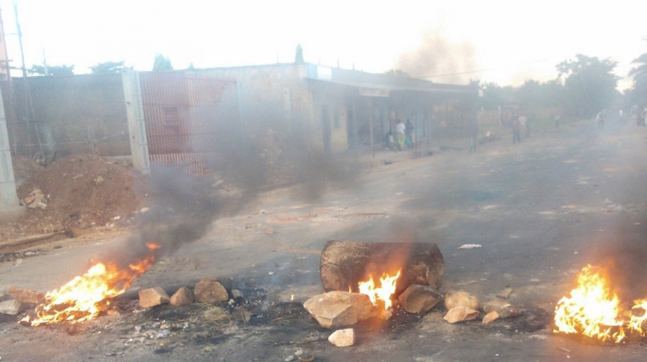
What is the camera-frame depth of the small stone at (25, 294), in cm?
489.8
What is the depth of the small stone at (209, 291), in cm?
482.8
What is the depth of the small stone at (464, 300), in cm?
418.0
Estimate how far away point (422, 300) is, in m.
4.27
